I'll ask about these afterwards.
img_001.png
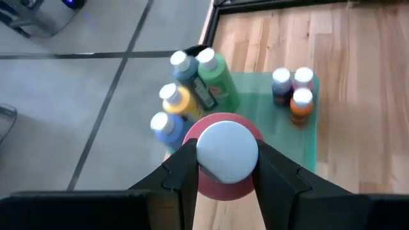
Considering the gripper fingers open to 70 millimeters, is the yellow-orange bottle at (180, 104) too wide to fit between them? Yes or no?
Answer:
no
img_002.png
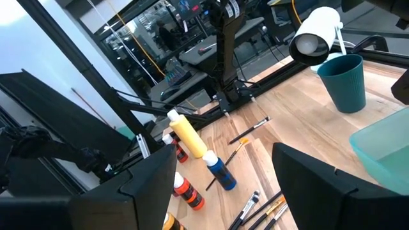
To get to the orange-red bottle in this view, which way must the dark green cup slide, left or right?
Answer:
left
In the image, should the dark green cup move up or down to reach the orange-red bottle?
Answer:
down
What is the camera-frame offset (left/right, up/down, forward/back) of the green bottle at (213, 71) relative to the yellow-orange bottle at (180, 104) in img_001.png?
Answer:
right 56 millimeters / up 55 millimeters / back 2 millimeters
